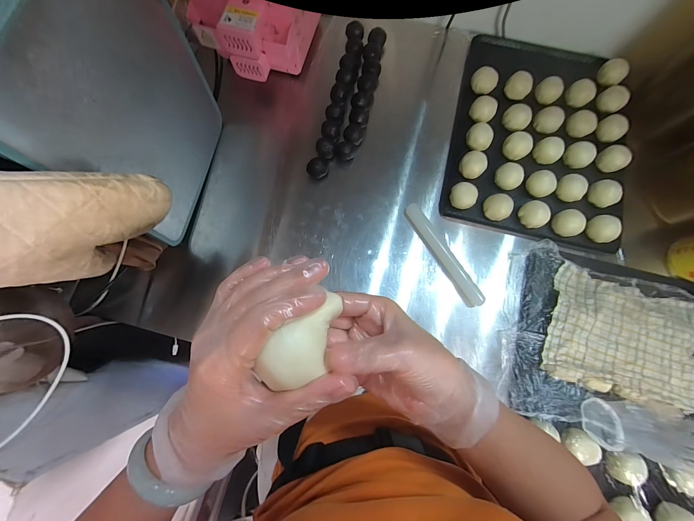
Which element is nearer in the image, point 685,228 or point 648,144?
point 685,228

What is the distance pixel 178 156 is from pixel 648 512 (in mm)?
942

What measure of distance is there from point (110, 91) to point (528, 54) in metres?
0.81

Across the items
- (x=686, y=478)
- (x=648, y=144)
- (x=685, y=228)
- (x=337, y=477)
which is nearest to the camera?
(x=337, y=477)

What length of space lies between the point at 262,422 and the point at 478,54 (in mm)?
820

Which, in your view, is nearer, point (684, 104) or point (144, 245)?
point (144, 245)

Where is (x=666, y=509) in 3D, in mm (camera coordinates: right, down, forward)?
(500, 390, 462)

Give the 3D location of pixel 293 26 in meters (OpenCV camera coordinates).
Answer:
(-0.098, -0.428, 0.540)

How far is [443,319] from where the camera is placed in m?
0.55

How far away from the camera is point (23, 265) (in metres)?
0.28

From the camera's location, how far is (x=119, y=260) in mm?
480

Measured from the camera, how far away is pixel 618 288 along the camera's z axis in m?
0.54

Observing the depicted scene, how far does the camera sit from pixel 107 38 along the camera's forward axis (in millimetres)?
322

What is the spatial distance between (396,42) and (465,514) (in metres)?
0.82

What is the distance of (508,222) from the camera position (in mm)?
594

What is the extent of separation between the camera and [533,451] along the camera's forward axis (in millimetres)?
246

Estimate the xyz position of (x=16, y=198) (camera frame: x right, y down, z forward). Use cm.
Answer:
(-28.1, -5.2, 25.1)

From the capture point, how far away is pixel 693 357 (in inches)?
20.00

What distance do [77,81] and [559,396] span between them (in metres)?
0.77

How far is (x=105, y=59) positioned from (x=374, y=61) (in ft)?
1.64

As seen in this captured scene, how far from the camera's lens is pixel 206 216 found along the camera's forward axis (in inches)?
24.38

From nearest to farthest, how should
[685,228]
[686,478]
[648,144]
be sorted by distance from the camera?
[686,478] < [685,228] < [648,144]

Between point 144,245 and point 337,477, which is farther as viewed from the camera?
point 144,245
